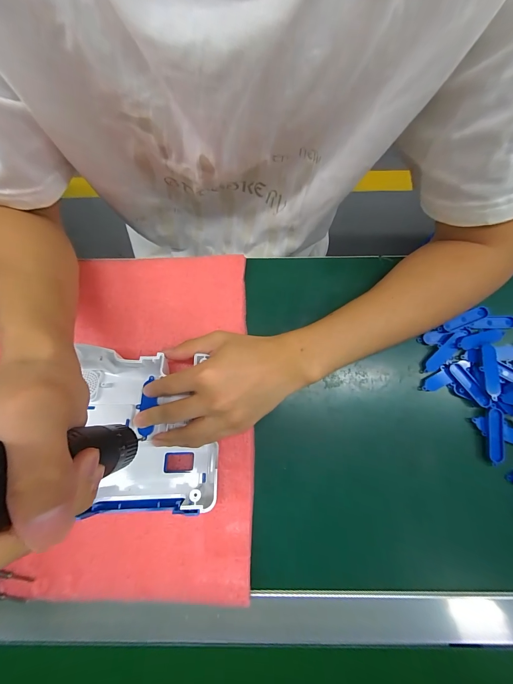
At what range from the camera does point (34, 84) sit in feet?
0.61

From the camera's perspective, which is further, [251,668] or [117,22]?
[251,668]

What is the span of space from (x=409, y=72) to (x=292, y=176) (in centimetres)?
12.3

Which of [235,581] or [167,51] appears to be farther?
[235,581]

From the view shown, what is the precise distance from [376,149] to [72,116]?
24.0 centimetres

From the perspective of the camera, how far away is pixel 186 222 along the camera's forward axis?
1.242ft

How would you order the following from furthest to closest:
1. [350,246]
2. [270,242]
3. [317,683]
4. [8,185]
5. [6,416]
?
1. [350,246]
2. [317,683]
3. [270,242]
4. [8,185]
5. [6,416]

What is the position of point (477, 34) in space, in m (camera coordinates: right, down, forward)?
(0.117, -0.163, 0.145)

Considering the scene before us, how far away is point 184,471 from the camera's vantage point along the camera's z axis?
263 mm

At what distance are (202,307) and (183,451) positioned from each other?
0.496ft

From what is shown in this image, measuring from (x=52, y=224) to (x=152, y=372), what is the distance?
0.18 m

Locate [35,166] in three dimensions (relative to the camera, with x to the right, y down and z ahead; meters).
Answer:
(-0.188, -0.150, 0.232)

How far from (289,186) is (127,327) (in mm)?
229

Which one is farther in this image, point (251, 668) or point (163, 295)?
point (251, 668)

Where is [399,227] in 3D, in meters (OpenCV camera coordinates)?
(0.451, -0.361, 0.859)

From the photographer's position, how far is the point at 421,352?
0.30m

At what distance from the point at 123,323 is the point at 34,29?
0.22 meters

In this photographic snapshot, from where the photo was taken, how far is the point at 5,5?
15.1cm

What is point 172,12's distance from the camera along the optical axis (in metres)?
0.15

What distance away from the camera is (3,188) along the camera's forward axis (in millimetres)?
227

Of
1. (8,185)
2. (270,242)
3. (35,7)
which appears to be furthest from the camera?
(270,242)

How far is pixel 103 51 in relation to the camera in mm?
176

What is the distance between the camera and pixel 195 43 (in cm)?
15.6
